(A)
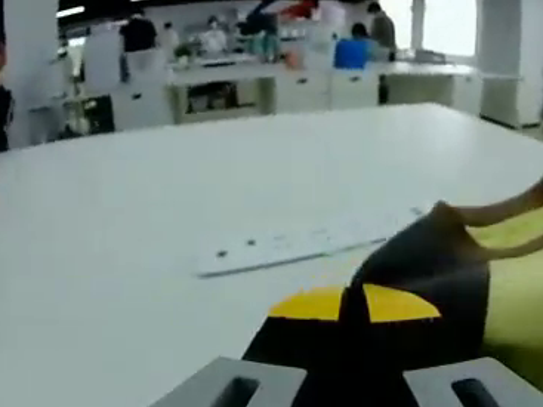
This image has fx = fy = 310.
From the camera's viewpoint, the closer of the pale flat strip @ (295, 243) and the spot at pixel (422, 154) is the pale flat strip @ (295, 243).
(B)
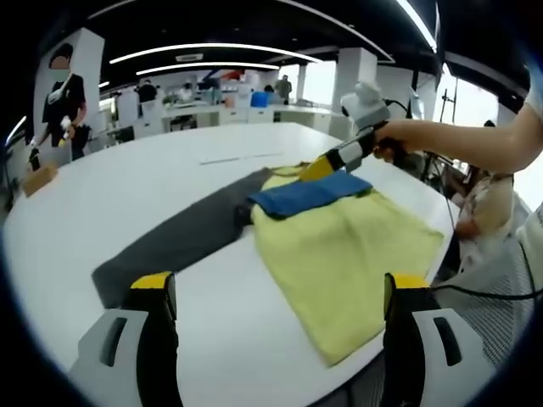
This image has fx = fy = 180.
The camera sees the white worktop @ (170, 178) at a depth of 0.407 m.
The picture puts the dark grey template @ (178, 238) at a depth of 0.249 m.
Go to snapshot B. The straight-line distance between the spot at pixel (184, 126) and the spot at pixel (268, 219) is 5.020 m.
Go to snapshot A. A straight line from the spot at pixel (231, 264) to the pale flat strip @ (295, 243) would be 0.069 m long.
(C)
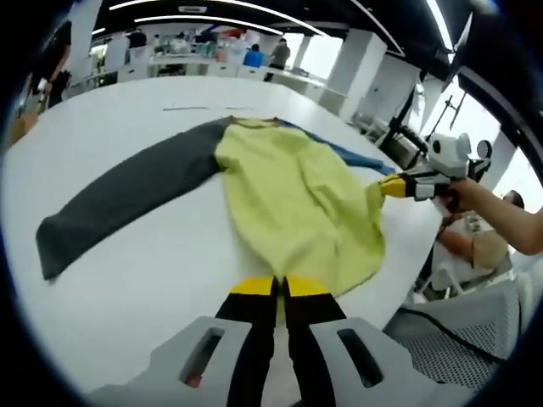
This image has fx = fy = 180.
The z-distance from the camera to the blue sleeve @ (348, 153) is 0.438 m.
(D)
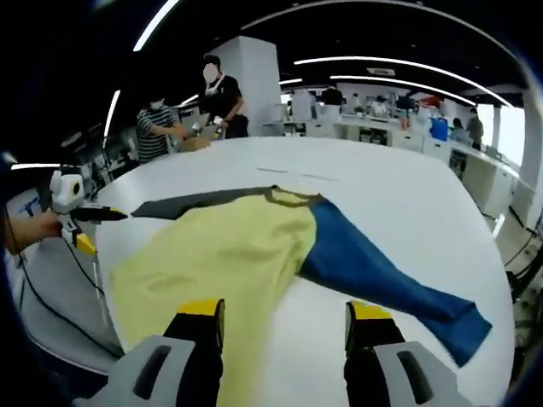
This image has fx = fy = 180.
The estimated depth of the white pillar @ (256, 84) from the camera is 2.565 m.
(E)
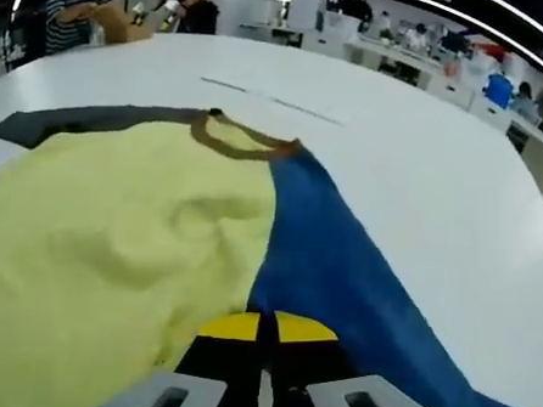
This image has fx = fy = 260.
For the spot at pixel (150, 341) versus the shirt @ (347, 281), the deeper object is the shirt @ (347, 281).
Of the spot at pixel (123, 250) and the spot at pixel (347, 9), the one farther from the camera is the spot at pixel (347, 9).
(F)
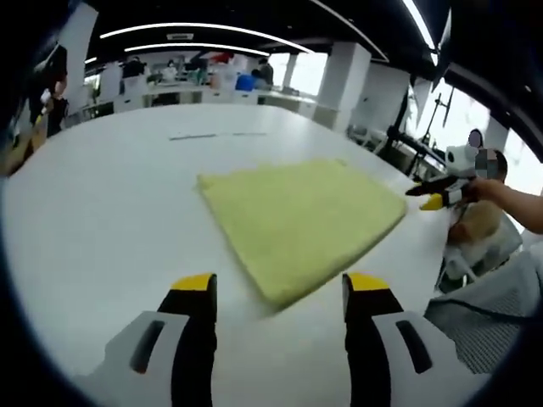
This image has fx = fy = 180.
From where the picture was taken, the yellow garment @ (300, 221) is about 0.242 m away.
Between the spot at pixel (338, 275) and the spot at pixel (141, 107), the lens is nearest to the spot at pixel (338, 275).
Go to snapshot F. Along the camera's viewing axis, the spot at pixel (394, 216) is 0.310 m out.
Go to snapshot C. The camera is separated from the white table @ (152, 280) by 0.119 m.
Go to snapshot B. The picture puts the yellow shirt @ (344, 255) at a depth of 0.250 m.
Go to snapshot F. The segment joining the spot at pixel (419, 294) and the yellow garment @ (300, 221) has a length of 0.208 m.
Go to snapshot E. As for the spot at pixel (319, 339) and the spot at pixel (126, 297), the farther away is the spot at pixel (126, 297).
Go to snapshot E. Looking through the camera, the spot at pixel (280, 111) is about 0.356 m away.
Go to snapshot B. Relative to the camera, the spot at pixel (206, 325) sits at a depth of 0.146 m.
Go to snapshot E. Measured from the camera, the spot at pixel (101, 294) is 0.125 m away.
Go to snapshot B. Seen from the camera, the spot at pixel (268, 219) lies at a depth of 0.303 m.
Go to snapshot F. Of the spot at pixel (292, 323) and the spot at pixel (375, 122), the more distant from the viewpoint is the spot at pixel (375, 122).
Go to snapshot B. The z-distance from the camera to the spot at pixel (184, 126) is 4.129 m.
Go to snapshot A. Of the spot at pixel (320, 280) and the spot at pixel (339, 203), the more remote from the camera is the spot at pixel (339, 203).
